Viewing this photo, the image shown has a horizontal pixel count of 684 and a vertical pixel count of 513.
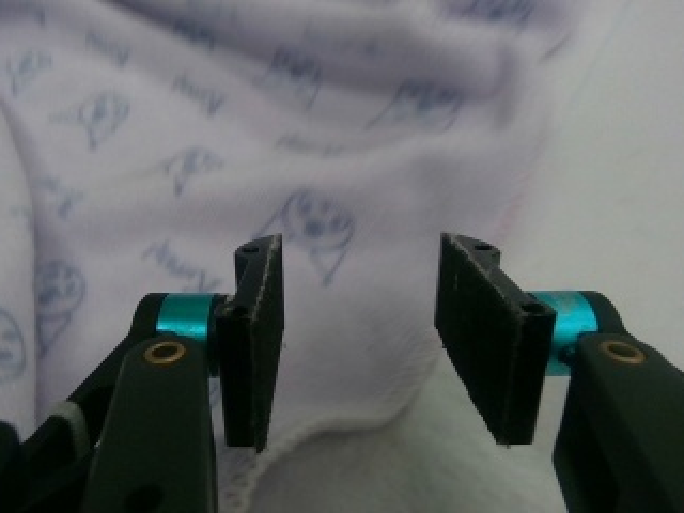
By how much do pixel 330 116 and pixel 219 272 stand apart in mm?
71

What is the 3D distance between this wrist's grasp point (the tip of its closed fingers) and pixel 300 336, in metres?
0.02

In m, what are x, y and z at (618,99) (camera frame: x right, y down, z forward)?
(0.097, -0.055, 0.168)

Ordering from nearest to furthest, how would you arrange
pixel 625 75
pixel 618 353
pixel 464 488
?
pixel 618 353 → pixel 464 488 → pixel 625 75

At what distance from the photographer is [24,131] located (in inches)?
6.24

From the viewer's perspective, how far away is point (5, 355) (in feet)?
0.33

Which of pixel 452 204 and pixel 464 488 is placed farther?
pixel 452 204

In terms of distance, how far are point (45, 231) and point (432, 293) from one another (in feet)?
0.36

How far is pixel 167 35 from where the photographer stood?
0.18m

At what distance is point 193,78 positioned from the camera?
169 millimetres

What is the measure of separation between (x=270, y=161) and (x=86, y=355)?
0.07 metres

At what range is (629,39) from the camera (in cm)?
18.5

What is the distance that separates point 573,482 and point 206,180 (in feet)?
0.38

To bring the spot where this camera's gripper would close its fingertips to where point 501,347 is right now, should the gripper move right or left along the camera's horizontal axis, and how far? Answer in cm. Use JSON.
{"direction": "right", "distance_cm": 2.2}

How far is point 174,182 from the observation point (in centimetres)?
13.6

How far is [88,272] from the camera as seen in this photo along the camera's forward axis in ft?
0.40

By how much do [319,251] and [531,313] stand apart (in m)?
0.06

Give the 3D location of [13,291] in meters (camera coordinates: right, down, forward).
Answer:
(-0.082, 0.009, 0.110)

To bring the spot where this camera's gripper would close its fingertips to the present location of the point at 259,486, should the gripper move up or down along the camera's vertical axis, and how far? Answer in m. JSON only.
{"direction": "down", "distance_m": 0.046}

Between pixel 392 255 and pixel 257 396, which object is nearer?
pixel 257 396

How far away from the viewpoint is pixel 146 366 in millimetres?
62

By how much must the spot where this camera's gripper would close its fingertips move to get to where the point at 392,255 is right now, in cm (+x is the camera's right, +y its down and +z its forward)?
(1.0, -0.7, 0.4)

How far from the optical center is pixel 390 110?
6.27 inches

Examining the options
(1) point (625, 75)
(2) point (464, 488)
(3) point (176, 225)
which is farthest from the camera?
(1) point (625, 75)

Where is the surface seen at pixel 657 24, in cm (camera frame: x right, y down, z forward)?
(12.4, -9.1, 18.9)

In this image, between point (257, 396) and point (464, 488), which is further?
point (464, 488)

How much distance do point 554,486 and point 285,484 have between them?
60 mm
